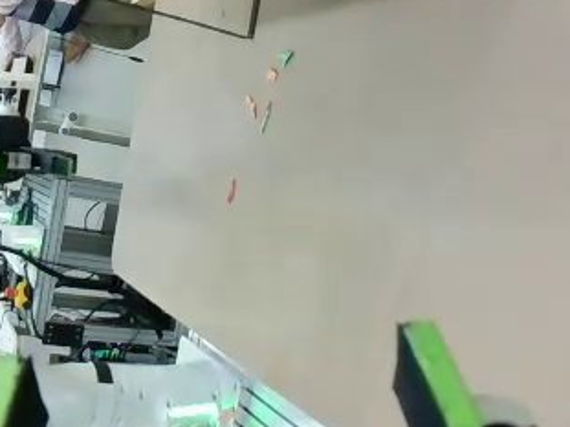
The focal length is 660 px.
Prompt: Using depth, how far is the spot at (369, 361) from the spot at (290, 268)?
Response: 15.4 centimeters or so.

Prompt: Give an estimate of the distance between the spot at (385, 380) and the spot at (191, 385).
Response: They're about 55.6 centimeters apart.

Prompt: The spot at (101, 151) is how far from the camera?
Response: 338.1 centimeters, roughly.

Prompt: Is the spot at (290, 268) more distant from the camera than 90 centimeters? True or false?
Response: False.

